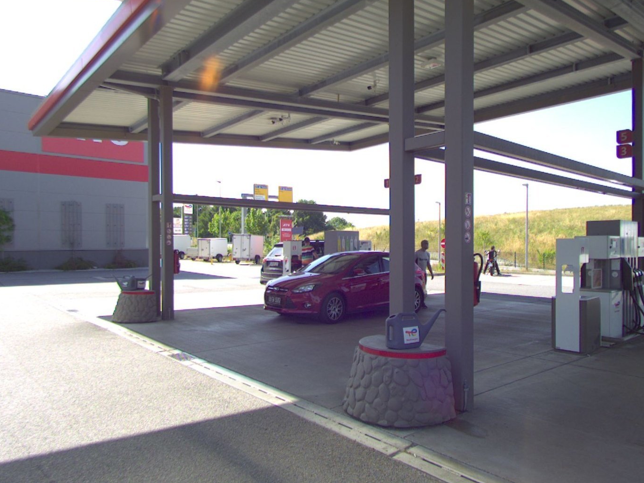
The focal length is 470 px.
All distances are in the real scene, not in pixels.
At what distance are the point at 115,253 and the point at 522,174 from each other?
85.9 feet

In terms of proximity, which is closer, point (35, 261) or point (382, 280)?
point (382, 280)

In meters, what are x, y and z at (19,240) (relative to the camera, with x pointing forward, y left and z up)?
(24.83, 16.10, 0.05)

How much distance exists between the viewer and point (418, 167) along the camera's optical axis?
481cm

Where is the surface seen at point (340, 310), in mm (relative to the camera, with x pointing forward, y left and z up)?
(9520, -377, -1366)

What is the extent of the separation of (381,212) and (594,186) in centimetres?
729

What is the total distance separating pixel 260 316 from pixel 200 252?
3318 centimetres

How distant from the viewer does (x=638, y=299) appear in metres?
7.67

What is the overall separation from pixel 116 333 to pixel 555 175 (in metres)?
7.62

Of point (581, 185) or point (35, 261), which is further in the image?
point (35, 261)

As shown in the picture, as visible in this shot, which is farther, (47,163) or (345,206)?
(47,163)

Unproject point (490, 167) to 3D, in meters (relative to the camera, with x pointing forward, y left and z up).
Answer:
(5.97, -2.15, 0.91)

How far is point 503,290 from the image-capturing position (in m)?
17.3

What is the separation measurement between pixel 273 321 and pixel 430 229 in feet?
190

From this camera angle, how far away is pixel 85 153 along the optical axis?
27.0m

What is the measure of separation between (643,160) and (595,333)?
17.4ft

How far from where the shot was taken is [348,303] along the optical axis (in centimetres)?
954

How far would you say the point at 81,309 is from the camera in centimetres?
1130

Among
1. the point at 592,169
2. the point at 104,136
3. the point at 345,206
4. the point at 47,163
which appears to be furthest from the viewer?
the point at 47,163

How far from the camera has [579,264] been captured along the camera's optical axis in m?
6.80

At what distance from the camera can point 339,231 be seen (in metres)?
13.1

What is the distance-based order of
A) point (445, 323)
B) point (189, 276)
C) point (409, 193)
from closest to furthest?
point (409, 193) < point (445, 323) < point (189, 276)

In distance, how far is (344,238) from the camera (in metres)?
13.2
